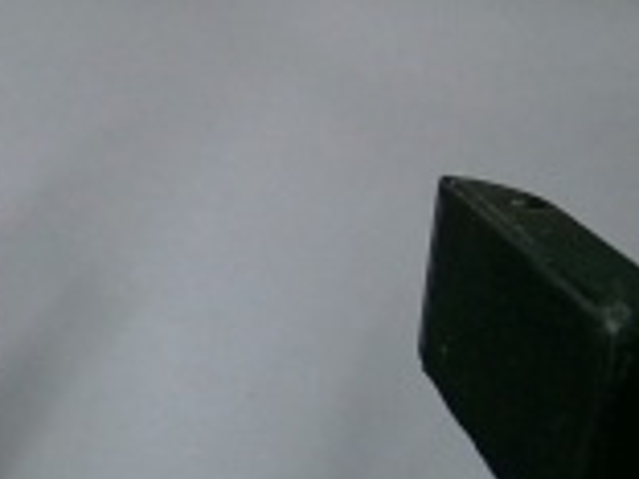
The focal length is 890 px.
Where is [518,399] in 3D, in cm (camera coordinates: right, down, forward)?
(1.8, 1.5, 9.2)

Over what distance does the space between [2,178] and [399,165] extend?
0.087 meters

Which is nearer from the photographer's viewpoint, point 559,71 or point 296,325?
point 296,325

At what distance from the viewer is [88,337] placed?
150 millimetres

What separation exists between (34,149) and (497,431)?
10.2 centimetres

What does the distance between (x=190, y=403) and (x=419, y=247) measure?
0.064 meters

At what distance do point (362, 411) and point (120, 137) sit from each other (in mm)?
69

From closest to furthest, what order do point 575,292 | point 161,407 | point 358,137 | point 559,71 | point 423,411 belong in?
1. point 575,292
2. point 161,407
3. point 423,411
4. point 358,137
5. point 559,71

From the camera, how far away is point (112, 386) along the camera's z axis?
14.9 cm

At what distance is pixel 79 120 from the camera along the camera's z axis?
0.550 feet

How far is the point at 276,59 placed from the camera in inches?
7.78

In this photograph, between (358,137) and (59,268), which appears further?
(358,137)

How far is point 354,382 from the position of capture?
17.3 cm

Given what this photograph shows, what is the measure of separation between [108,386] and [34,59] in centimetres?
6.7

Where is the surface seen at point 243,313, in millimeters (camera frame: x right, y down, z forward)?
(-15, 14, 168)

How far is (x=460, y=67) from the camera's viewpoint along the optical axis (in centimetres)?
22.4

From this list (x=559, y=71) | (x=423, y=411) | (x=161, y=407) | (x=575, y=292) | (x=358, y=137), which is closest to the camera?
(x=575, y=292)

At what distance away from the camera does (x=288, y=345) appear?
169mm

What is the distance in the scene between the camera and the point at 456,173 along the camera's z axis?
0.208 m

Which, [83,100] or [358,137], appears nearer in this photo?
[83,100]

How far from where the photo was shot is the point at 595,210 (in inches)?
8.80

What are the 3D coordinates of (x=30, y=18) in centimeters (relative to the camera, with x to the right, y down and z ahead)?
(-5.8, -4.5, 17.2)
